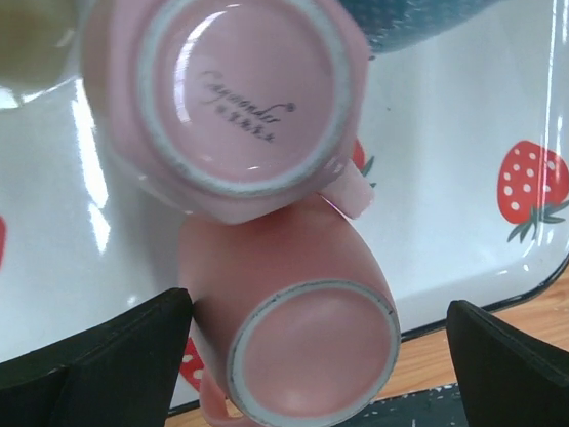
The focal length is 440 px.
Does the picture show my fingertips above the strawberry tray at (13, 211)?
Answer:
no
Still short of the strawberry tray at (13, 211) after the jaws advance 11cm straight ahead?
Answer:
no
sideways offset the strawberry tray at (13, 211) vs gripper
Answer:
left by 132mm
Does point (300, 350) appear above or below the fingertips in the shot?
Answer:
below
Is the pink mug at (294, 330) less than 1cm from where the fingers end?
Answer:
no
